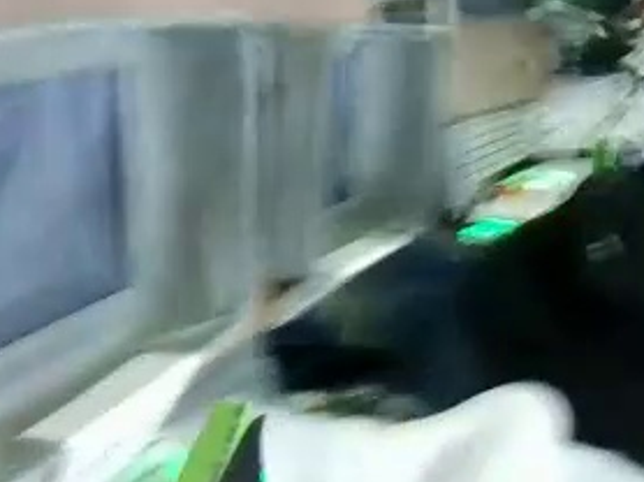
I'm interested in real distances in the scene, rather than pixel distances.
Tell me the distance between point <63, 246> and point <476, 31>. 65.4 inches
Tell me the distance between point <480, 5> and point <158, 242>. 55.4 inches
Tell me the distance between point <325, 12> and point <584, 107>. 82.8 inches
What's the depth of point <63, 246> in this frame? 21.4 inches
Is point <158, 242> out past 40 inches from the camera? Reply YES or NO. NO
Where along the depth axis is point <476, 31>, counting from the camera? 79.6 inches
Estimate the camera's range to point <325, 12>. 34.2 inches
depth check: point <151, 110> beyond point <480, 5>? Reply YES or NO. NO
